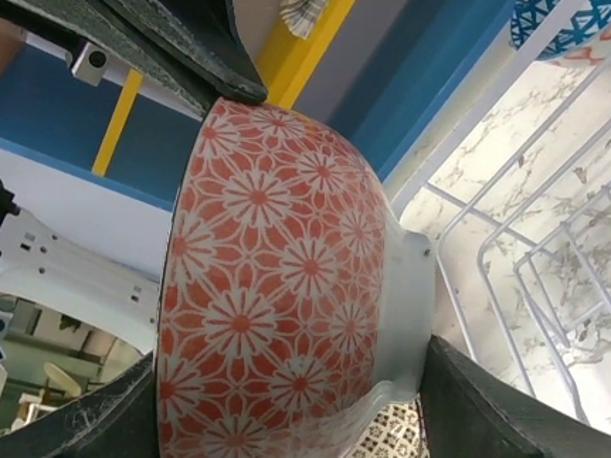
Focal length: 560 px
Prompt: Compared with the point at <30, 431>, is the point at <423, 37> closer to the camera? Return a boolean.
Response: False

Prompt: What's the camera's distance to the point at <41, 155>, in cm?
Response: The camera is 55.4 cm from the point at <41, 155>.

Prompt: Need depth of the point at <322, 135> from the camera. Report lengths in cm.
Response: It's 13.7 cm away.

